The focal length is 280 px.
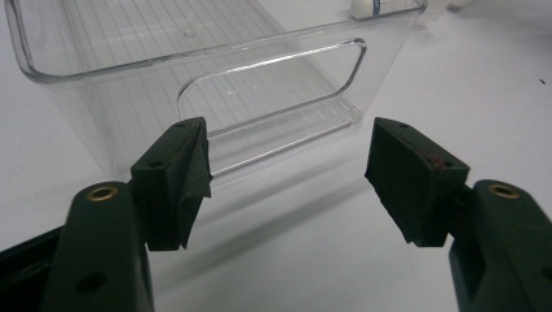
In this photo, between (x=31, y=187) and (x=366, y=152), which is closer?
(x=31, y=187)

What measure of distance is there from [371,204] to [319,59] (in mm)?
129

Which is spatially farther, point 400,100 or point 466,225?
point 400,100

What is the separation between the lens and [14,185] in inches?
5.41

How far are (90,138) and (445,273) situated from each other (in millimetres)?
168

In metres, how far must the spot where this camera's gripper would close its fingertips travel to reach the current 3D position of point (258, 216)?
0.05

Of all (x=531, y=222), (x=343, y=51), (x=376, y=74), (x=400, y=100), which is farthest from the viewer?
(x=343, y=51)

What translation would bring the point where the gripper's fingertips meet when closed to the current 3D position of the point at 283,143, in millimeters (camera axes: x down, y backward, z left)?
(-3, -65, 1)

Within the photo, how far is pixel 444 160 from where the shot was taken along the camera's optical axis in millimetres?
78

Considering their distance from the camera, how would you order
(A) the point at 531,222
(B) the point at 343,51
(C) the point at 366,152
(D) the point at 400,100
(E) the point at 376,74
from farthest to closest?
(B) the point at 343,51 > (D) the point at 400,100 > (C) the point at 366,152 > (E) the point at 376,74 > (A) the point at 531,222

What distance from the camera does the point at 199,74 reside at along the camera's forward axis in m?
0.10

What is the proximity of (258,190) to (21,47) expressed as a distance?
0.11 metres

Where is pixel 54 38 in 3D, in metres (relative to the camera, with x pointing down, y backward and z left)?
(-0.085, -0.202, 0.161)

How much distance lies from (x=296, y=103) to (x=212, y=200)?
0.291 feet

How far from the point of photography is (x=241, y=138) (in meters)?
0.17

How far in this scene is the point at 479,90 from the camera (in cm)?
23.4

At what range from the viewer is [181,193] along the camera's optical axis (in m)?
0.08

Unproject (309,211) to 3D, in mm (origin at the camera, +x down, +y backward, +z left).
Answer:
(29, -151, -17)

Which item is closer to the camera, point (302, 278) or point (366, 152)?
point (302, 278)

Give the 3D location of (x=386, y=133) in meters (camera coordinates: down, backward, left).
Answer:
(-0.008, -0.097, -0.038)

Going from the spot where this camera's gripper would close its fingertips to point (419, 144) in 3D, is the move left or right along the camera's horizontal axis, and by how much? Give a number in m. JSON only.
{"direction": "right", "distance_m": 0.039}

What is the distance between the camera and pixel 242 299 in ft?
0.40

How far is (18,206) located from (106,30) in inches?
5.75

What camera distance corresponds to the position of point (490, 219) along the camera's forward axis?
6.3 centimetres

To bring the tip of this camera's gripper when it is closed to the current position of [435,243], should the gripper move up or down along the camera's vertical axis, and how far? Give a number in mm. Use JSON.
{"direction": "down", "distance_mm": 30}

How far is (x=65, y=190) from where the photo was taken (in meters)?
0.14
